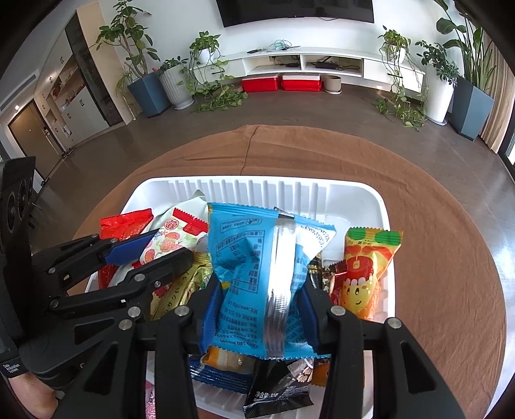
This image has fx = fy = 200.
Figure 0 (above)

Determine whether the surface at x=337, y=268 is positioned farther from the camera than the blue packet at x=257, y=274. Yes
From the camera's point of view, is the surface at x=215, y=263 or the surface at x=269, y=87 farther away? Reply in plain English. As for the surface at x=269, y=87 and the surface at x=215, y=263, the farther away is the surface at x=269, y=87.
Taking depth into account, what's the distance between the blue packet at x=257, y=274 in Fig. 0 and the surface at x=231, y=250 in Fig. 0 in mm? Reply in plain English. The distance separating the blue packet at x=257, y=274 in Fig. 0 and the surface at x=231, y=250 in Fig. 0 is roughly 20 mm.
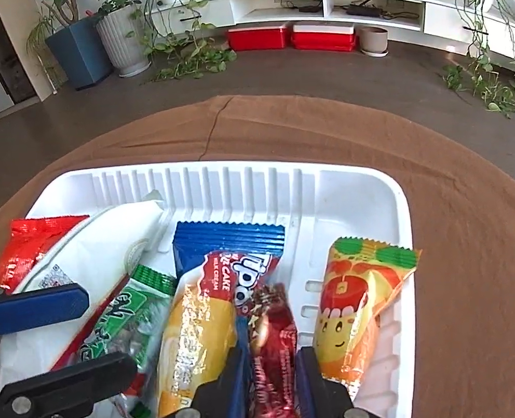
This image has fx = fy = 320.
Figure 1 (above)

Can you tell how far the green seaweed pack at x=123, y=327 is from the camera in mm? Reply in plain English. Measured from the camera, the green seaweed pack at x=123, y=327 is 139 mm away.
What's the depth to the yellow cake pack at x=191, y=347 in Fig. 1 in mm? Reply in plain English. Measured from the camera, the yellow cake pack at x=191, y=347 in Fig. 1 is 115 mm away.
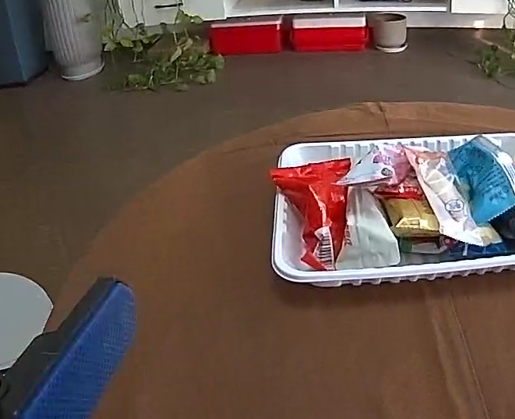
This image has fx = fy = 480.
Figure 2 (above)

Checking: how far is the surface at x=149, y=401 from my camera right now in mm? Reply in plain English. The z-distance from the camera to the surface at x=149, y=401 is 330 mm.
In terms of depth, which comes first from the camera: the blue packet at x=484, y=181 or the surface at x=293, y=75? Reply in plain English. Comparing the blue packet at x=484, y=181 with the surface at x=293, y=75, the nearer to the camera is the blue packet at x=484, y=181.
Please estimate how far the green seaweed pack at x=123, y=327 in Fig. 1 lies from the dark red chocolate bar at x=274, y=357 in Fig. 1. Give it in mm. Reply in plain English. From the green seaweed pack at x=123, y=327 in Fig. 1 to the dark red chocolate bar at x=274, y=357 in Fig. 1 it is 81 mm.
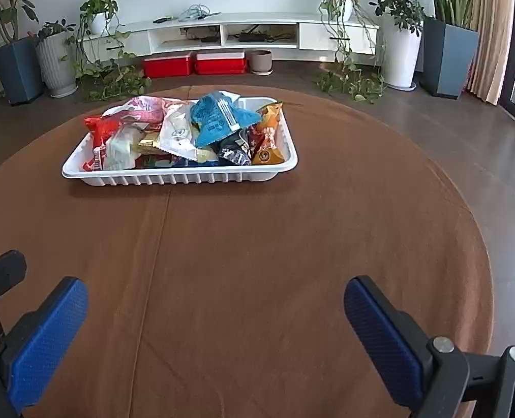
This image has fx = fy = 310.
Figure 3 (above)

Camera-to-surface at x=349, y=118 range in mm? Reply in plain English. The distance between the camera and the surface at x=349, y=118 comes out to 473 mm.
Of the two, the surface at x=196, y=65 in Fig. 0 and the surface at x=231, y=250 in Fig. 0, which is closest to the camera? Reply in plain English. Of the surface at x=231, y=250 in Fig. 0 and the surface at x=196, y=65 in Fig. 0, the one nearer the lens is the surface at x=231, y=250 in Fig. 0.
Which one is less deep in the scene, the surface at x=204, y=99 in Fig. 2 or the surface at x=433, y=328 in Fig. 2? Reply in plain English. Of the surface at x=204, y=99 in Fig. 2 and the surface at x=433, y=328 in Fig. 2, nearest the camera position is the surface at x=433, y=328 in Fig. 2.
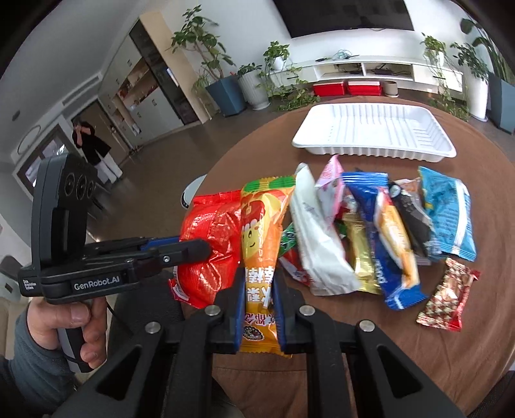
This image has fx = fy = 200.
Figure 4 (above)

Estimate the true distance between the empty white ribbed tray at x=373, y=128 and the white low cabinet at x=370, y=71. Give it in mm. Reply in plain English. In the real scene, the empty white ribbed tray at x=373, y=128 and the white low cabinet at x=370, y=71 are separated by 1761 mm, point to point.
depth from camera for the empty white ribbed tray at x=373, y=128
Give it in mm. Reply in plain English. The depth of the empty white ribbed tray at x=373, y=128 is 325 mm.
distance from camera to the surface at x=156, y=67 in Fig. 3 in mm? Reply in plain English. The surface at x=156, y=67 in Fig. 3 sits 1912 mm from the camera.
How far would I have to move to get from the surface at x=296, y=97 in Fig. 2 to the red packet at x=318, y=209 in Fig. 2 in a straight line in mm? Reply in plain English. The direct distance between the surface at x=296, y=97 in Fig. 2 and the red packet at x=318, y=209 in Fig. 2 works out to 1506 mm.
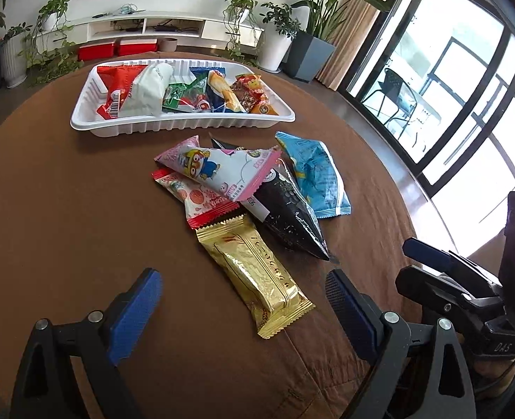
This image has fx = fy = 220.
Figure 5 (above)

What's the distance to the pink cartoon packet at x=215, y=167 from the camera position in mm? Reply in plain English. The camera sees the pink cartoon packet at x=215, y=167 at a depth of 156 mm.
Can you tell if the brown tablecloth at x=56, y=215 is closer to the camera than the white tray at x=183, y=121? Yes
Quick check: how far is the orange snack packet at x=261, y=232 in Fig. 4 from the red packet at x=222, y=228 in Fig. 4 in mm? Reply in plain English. A string stretched from the orange snack packet at x=261, y=232 in Fig. 4 to the red packet at x=222, y=228 in Fig. 4 would measure 74 mm.
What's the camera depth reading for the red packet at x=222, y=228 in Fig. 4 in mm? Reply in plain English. In camera coordinates, the red packet at x=222, y=228 in Fig. 4 has a depth of 189 mm.
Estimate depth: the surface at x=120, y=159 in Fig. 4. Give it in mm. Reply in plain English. Seen from the camera, the surface at x=120, y=159 in Fig. 4 lies at a depth of 3824 mm.
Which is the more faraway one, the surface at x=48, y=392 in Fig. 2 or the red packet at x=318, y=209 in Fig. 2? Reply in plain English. Looking at the surface at x=48, y=392 in Fig. 2 and the red packet at x=318, y=209 in Fig. 2, the one further back is the red packet at x=318, y=209 in Fig. 2.
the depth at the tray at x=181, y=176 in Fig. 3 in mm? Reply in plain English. The depth at the tray at x=181, y=176 in Fig. 3 is 328 mm.
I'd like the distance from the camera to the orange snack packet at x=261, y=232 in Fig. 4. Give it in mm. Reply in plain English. Relative to the camera, the orange snack packet at x=261, y=232 in Fig. 4 sits at a depth of 125 mm.
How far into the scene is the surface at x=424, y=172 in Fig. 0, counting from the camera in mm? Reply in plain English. Seen from the camera, the surface at x=424, y=172 in Fig. 0 lies at a depth of 188 mm.
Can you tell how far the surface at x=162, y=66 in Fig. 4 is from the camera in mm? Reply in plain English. The surface at x=162, y=66 in Fig. 4 sits 1991 mm from the camera.
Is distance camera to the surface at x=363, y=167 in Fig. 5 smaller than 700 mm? Yes
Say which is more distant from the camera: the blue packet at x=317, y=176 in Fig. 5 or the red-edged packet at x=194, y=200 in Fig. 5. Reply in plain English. Between the blue packet at x=317, y=176 in Fig. 5 and the red-edged packet at x=194, y=200 in Fig. 5, the one lying at greater depth is the blue packet.
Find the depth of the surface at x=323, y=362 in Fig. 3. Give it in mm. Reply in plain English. The depth of the surface at x=323, y=362 in Fig. 3 is 193 mm.
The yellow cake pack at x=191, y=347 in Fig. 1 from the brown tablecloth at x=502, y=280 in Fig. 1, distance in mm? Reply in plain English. Measured point to point, the yellow cake pack at x=191, y=347 in Fig. 1 and the brown tablecloth at x=502, y=280 in Fig. 1 are 180 mm apart.
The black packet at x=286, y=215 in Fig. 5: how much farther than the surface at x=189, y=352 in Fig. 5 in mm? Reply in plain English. With the surface at x=189, y=352 in Fig. 5 set to zero depth, the black packet at x=286, y=215 in Fig. 5 sits at 56 mm.
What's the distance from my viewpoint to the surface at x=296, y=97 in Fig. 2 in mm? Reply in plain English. The depth at the surface at x=296, y=97 in Fig. 2 is 1857 mm.
